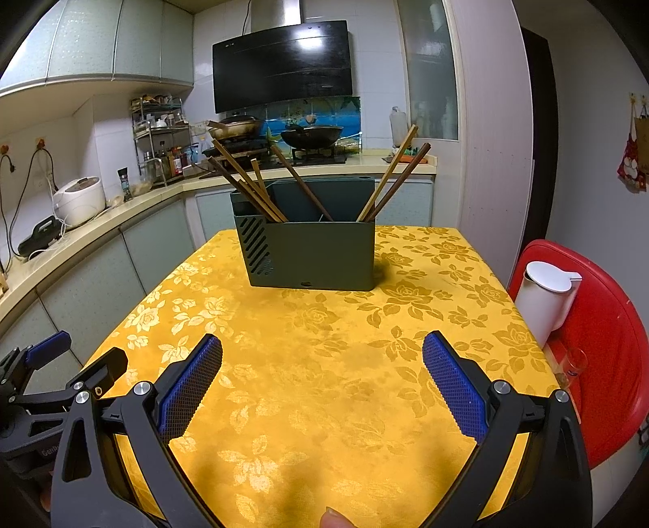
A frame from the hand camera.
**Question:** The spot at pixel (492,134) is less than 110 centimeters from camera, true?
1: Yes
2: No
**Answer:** 1

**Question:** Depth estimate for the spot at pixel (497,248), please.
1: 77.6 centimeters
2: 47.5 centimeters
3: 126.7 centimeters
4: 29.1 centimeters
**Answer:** 1

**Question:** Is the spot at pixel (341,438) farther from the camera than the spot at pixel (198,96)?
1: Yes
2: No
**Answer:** 2

